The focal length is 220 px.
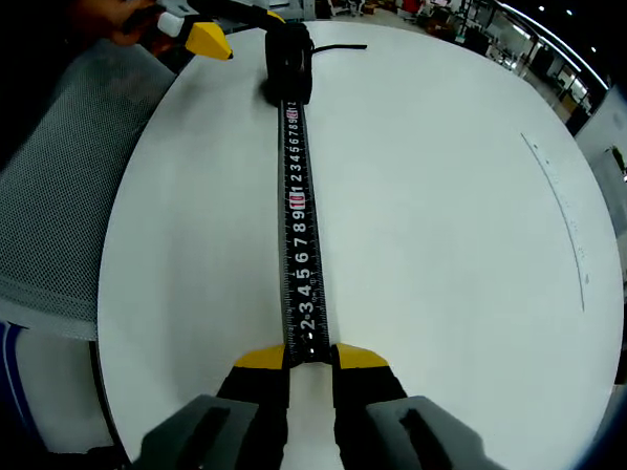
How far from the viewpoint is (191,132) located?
0.20 m

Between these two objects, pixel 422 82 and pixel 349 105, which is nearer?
pixel 349 105

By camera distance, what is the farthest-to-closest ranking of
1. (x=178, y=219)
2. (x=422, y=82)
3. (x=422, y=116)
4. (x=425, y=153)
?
(x=422, y=82)
(x=422, y=116)
(x=425, y=153)
(x=178, y=219)

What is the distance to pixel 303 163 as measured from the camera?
16.0cm

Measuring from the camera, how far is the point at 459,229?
0.15 metres

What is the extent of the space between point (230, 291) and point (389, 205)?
0.13 m

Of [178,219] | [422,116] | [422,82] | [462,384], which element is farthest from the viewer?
[422,82]

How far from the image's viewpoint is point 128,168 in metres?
0.18

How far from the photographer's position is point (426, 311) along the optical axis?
12.7 centimetres

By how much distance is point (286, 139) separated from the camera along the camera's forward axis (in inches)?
6.67

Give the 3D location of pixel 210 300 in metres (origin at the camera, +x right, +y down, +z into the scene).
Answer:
(-0.069, 0.043, 0.132)

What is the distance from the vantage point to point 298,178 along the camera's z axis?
0.504ft

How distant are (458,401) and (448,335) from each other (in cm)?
5.7

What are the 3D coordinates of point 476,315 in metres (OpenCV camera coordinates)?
(0.121, 0.058, 0.123)

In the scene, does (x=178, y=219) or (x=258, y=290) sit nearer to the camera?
(x=258, y=290)

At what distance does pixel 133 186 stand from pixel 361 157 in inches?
8.98

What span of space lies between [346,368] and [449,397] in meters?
0.10

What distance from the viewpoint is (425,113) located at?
20.1cm

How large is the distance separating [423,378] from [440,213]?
0.12 metres

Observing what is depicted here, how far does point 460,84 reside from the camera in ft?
0.81

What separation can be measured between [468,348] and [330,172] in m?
0.17

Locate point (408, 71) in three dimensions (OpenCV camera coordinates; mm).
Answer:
(142, -247, 244)
